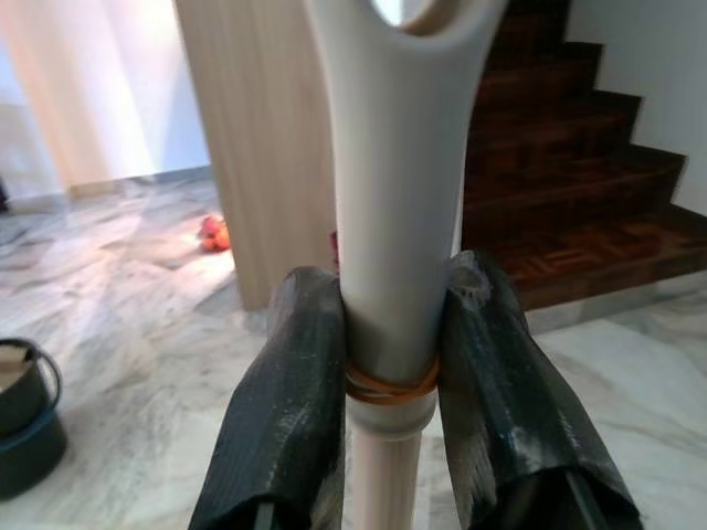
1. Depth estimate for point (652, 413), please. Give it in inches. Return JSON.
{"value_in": 39.1}
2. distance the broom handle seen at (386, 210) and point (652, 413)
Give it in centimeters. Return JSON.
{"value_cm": 118.4}
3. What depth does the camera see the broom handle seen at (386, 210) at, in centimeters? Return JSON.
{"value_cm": 6.9}
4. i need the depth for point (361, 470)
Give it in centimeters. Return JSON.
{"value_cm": 11.7}
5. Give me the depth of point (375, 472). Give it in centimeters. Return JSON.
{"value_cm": 11.3}
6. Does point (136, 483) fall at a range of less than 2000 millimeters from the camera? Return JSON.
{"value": true}
